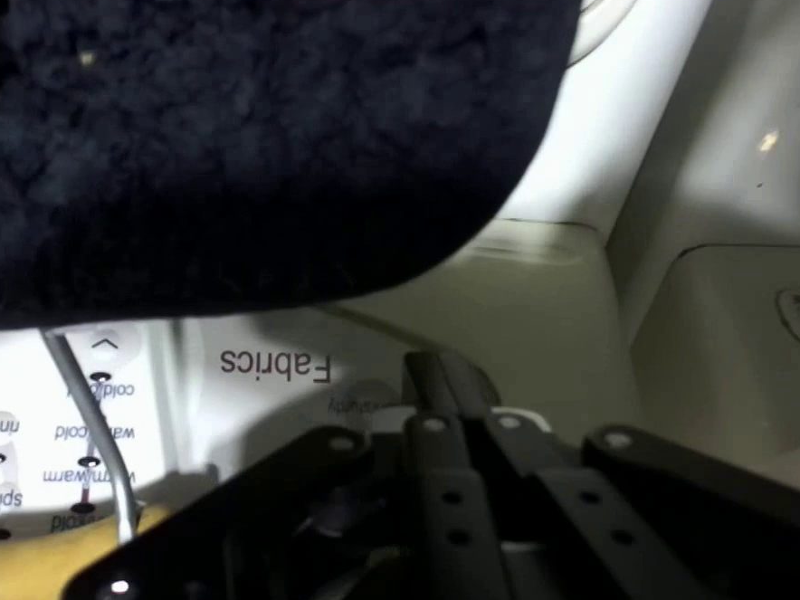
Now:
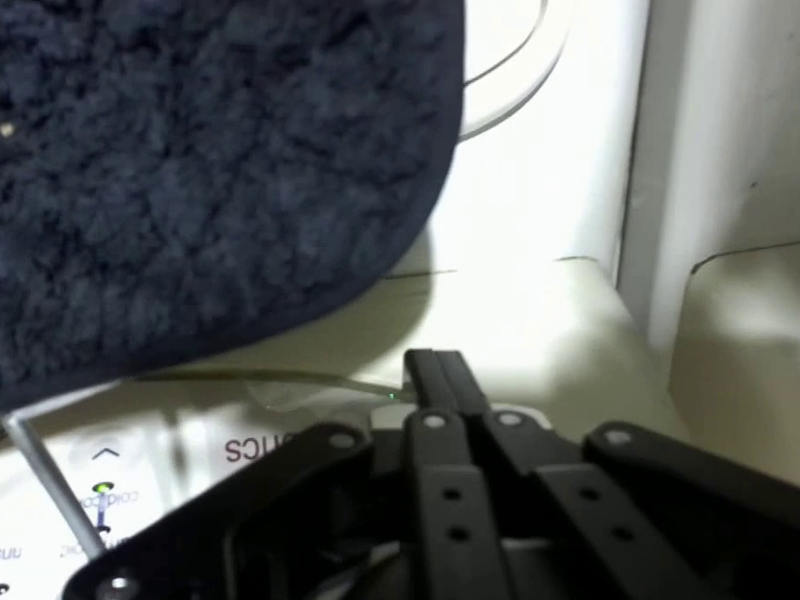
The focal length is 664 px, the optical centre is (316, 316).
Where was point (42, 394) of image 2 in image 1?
[87, 319]
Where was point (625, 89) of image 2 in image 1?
[671, 70]
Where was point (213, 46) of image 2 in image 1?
[319, 26]
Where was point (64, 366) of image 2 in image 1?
[114, 301]
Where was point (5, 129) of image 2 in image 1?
[85, 58]
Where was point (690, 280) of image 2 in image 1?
[675, 263]
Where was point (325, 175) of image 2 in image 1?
[402, 174]
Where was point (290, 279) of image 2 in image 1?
[347, 265]
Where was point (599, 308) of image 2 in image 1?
[588, 281]
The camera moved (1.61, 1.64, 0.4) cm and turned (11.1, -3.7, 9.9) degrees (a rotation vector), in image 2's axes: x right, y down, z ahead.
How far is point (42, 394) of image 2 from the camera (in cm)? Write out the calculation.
Match in image 1: (87, 319)
Lens distortion: small
Corrected for the turn = (87, 319) rotated by (-11.1, 3.7, -9.9) degrees = (144, 484)
Shift in x = 144 - 42 = 102 px
Pixels from centre = 144 - 316 = -172 px
Depth = (focal length * move right - pixels from centre * move ahead) / shift = (664 * 1.61 - (-172) * 0.4) / 102 = (1069.04 - (-68.8)) / 102 = 1137.84 / 102 = 11.2 cm
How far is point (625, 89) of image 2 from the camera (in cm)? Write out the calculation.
Match in image 1: (671, 70)
Lens distortion: small
Corrected for the turn = (671, 70) rotated by (-11.1, 3.7, -9.9) degrees = (668, 144)
Shift in y = 144 - 89 = 55 px
Pixels from centre = 144 - 316 = -172 px
Depth = (focal length * move down - pixels from centre * move ahead) / shift = (664 * 1.64 - (-172) * 0.4) / 55 = (1088.96 - (-68.8)) / 55 = 1157.76 / 55 = 21.1 cm
